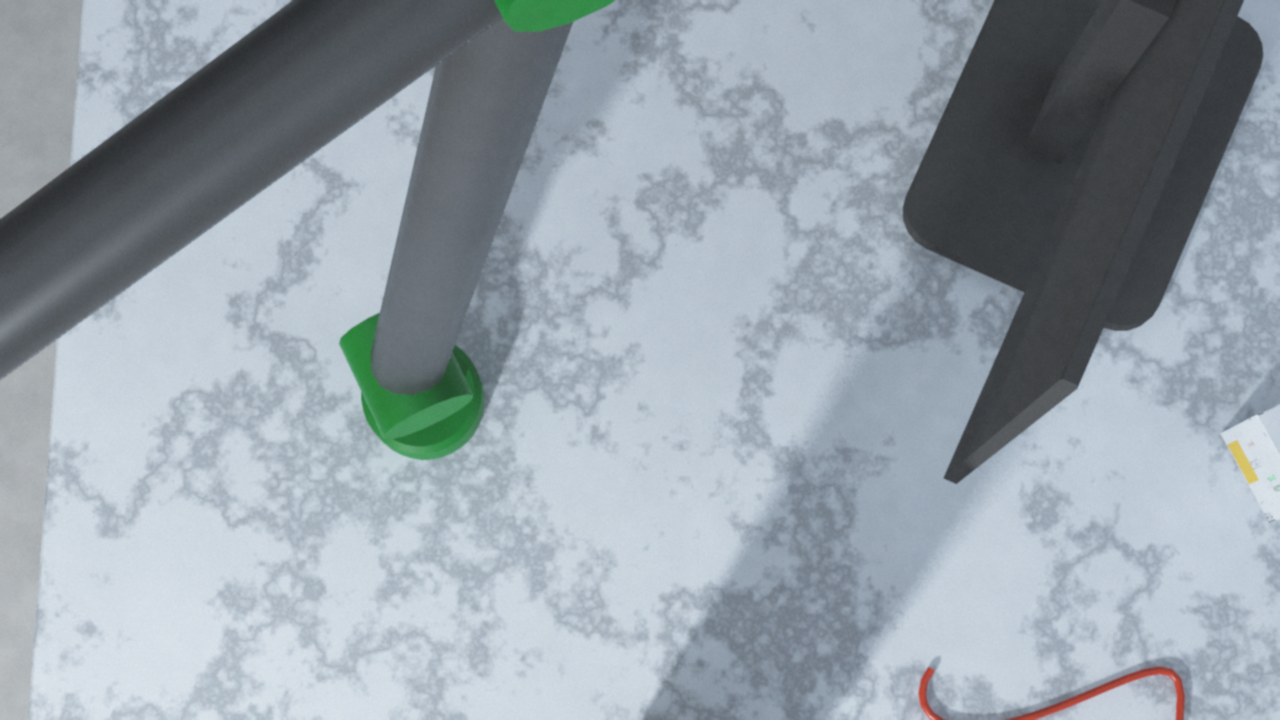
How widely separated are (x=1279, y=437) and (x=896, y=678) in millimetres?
265

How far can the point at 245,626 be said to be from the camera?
1257 mm

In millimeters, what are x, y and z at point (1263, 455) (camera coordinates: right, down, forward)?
(366, 56, 1224)

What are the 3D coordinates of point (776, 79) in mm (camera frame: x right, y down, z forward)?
(86, -178, 1319)

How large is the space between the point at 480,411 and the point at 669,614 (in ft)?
0.550

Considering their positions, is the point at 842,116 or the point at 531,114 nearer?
the point at 531,114

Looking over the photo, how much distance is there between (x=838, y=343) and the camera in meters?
1.289

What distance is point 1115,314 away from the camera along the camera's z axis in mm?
1282

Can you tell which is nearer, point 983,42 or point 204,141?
point 204,141

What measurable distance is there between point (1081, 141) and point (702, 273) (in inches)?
9.89

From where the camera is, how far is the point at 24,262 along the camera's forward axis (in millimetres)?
665

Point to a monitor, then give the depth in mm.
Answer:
(1033, 159), 1300 mm

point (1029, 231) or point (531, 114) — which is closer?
point (531, 114)

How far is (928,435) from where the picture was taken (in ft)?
4.195

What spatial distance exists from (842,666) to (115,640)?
0.438m

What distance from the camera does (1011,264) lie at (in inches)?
50.69

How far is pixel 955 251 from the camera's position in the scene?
1289mm

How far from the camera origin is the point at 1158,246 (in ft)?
4.231
